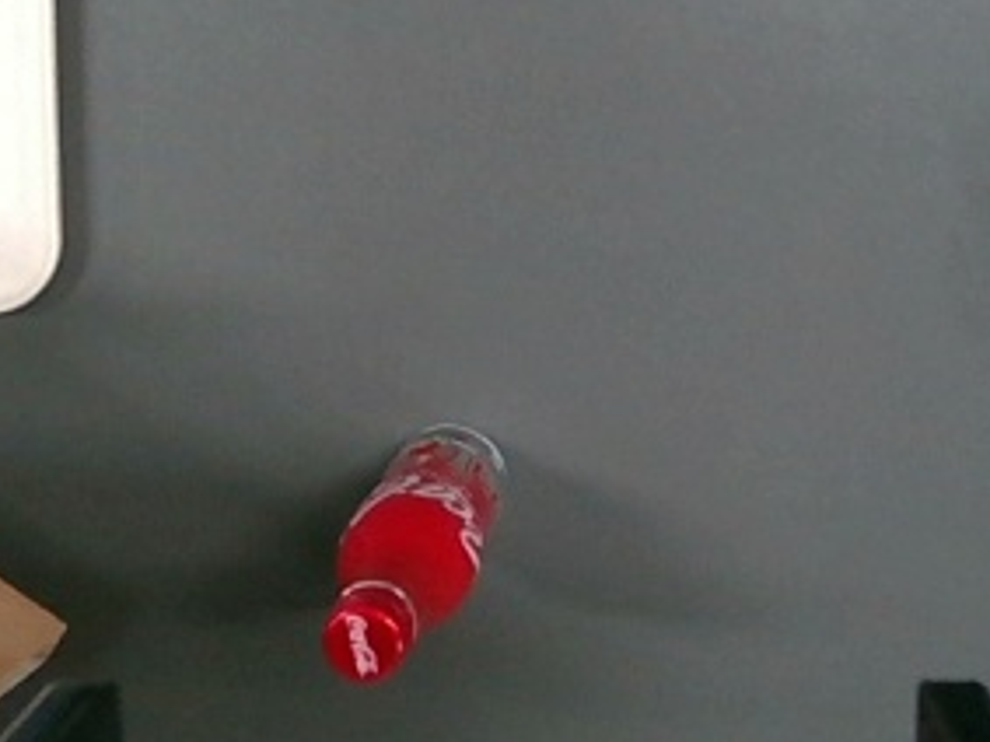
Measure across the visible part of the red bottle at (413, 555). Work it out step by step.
True size: about 5.0 cm
Edge pixels: (352, 525), (471, 584)
Size in the image = sqrt((471 - 352)^2 + (584 - 525)^2) = 133 px
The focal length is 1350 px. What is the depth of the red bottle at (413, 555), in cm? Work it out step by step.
Distance from the camera = focal length * true size / size in the image = 1350 * 5.0 / 133 = 50.8 cm
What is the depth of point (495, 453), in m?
0.618
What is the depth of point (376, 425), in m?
0.622
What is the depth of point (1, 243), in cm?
61.8
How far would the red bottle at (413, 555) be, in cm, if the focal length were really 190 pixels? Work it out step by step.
Distance from the camera = focal length * true size / size in the image = 190 * 5.0 / 133 = 7.1 cm
